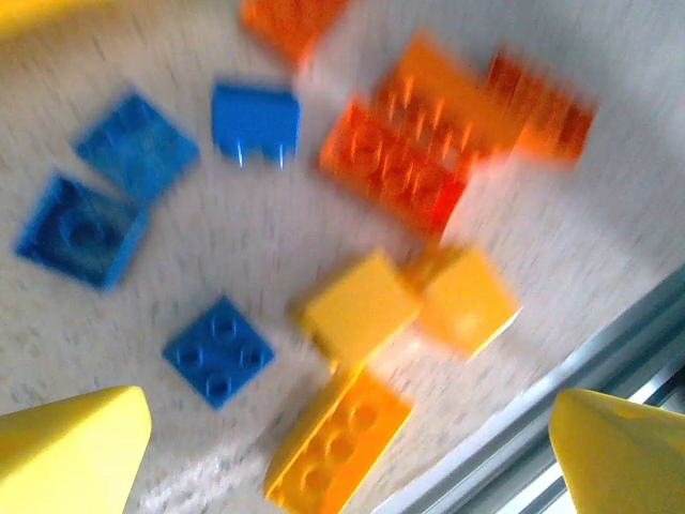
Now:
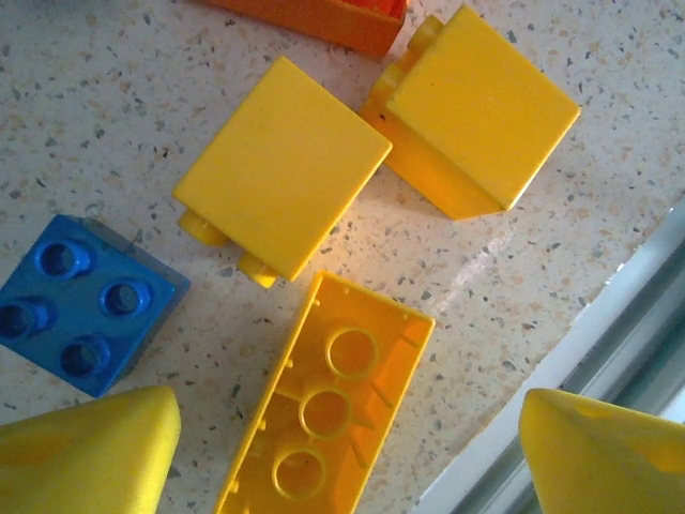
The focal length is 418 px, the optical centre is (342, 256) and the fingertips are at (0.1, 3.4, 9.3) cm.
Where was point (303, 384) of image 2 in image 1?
[331, 429]
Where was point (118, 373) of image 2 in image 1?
[230, 398]
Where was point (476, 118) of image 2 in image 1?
[467, 307]
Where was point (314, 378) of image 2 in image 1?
[337, 426]
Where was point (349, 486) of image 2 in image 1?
[342, 495]
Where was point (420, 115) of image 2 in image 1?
[440, 299]
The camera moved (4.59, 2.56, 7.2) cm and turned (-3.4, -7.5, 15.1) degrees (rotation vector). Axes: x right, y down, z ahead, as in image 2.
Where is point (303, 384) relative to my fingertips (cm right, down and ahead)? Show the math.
In image 1: (331, 429)
Lens distortion: small
With the camera's turn undone = (331, 429) rotated by (3.4, 7.5, -15.1) degrees = (427, 393)
Shift in x = 427 - 303 = 124 px
Pixels from centre = 427 - 342 = 85 px
Depth = (focal length * move right - pixels from centre * move ahead) / shift = (418 * 4.59 - 85 * 7.2) / 124 = (1918.62 - 612) / 124 = 1306.62 / 124 = 10.5 cm
Right of the camera = (x - centre x) * depth / focal length = (303 - 342) * 10.5 / 418 = -1.0 cm
Down from the camera = (y - centre y) * depth / focal length = (384 - 256) * 10.5 / 418 = 3.2 cm
Offset = (right, down, depth) - fingertips = (-1.0, 3.2, 10.5) - (0.1, 3.4, 9.3) = (-1.1, -0.2, 1.2) cm
Between the fingers? maybe
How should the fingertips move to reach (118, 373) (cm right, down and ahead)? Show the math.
In image 1: (230, 398)
Lens distortion: small
With the camera's turn undone = (230, 398) rotated by (3.4, 7.5, -15.1) degrees = (324, 385)
Shift in x = 324 - 118 = 206 px
Pixels from centre = 324 - 342 = -18 px
Depth = (focal length * move right - pixels from centre * move ahead) / shift = (418 * 4.59 - (-18) * 7.2) / 206 = (1918.62 - (-129.6)) / 206 = 2048.22 / 206 = 9.9 cm
Right of the camera = (x - centre x) * depth / focal length = (118 - 342) * 9.9 / 418 = -5.3 cm
Down from the camera = (y - centre y) * depth / focal length = (373 - 256) * 9.9 / 418 = 2.8 cm
Offset = (right, down, depth) - fingertips = (-5.3, 2.8, 9.9) - (0.1, 3.4, 9.3) = (-5.4, -0.6, 0.6) cm
Between the fingers? no
